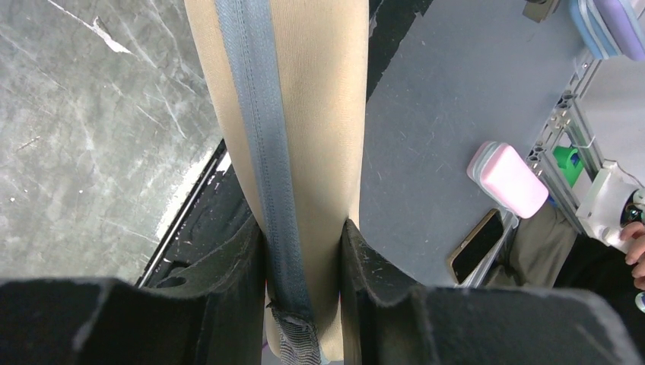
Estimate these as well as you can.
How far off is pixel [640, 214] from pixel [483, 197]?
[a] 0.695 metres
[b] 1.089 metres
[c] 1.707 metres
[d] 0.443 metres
[d]
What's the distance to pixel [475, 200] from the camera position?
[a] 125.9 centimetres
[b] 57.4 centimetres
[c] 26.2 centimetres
[b]
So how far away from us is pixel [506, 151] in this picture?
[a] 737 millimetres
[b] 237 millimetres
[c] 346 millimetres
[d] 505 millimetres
[d]
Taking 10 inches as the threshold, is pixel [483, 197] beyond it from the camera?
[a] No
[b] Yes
[b]
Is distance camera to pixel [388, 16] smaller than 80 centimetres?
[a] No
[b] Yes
[b]
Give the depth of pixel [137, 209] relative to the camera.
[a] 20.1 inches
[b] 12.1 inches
[b]
